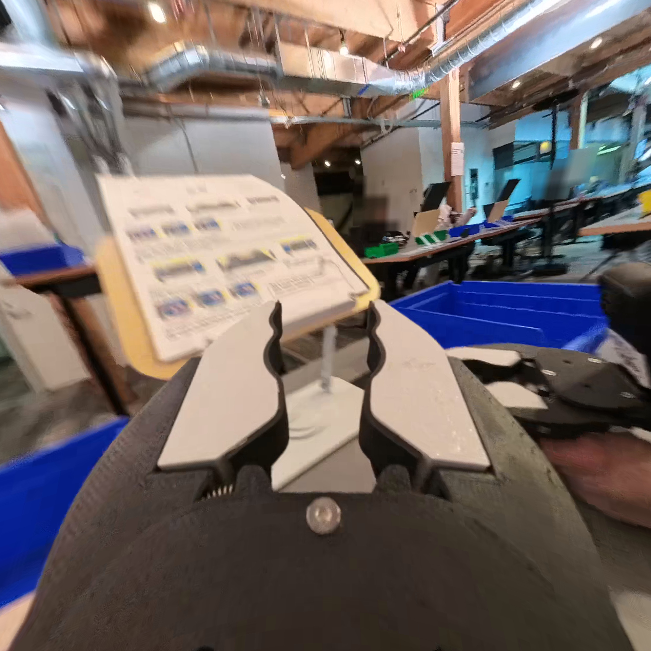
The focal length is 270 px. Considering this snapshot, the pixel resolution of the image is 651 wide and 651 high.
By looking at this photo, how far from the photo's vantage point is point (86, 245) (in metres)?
2.970

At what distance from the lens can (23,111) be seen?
2601mm

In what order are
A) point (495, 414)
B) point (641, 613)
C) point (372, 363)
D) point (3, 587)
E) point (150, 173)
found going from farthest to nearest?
point (150, 173) → point (3, 587) → point (641, 613) → point (372, 363) → point (495, 414)

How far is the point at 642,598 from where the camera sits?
177mm

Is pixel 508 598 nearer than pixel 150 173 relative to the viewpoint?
Yes

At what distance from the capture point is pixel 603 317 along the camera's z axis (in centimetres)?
42.9

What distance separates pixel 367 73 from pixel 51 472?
14.740 feet

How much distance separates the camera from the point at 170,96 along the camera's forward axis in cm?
330.8

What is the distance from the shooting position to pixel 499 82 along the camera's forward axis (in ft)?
11.497

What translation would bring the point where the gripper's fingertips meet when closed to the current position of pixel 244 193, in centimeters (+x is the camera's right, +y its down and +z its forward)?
(-14.6, -22.7, 34.9)

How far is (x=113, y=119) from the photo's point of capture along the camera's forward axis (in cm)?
265.2

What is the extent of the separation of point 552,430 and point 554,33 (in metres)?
4.929

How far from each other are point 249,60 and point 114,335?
3.297 meters

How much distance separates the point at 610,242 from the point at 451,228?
192.1 centimetres

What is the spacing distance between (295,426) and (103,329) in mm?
3814

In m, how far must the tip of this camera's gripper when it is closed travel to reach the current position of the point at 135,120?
4.920

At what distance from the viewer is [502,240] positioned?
3118 millimetres

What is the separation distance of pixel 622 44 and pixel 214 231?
8.423 metres

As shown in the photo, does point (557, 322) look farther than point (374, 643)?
Yes

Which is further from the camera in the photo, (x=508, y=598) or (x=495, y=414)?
(x=495, y=414)

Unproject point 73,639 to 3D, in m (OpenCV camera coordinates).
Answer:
(-0.034, 0.042, 0.037)

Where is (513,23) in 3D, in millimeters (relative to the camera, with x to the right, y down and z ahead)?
(1919, -3082, 2788)

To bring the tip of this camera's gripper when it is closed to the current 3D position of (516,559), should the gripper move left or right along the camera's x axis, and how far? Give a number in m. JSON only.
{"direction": "right", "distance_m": 0.031}

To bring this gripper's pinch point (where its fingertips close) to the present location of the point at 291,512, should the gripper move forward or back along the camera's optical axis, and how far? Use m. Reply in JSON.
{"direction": "back", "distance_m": 0.093}

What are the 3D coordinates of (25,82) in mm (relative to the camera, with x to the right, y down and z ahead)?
(-2181, -1769, 1987)

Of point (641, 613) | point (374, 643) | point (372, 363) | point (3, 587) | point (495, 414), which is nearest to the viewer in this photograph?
point (374, 643)

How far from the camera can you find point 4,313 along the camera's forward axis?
9.204 ft
